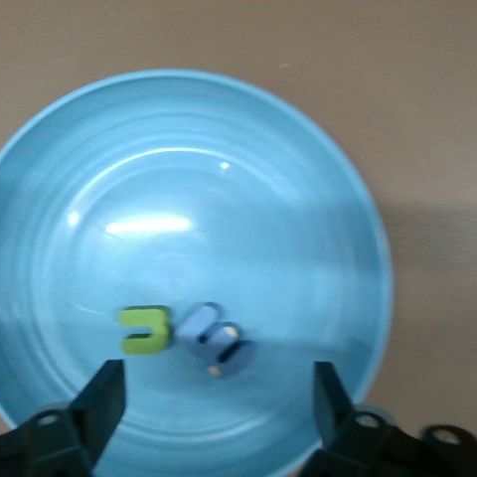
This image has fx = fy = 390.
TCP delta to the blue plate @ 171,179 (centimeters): left: 2.5, up: 9.1, forward: 3.3
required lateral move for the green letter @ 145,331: left
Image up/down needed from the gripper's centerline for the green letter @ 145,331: up
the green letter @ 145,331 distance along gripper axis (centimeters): 3.2
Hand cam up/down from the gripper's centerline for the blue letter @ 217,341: up
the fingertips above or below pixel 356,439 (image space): above
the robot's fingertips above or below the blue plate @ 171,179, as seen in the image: below
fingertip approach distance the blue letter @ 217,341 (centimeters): 2.7
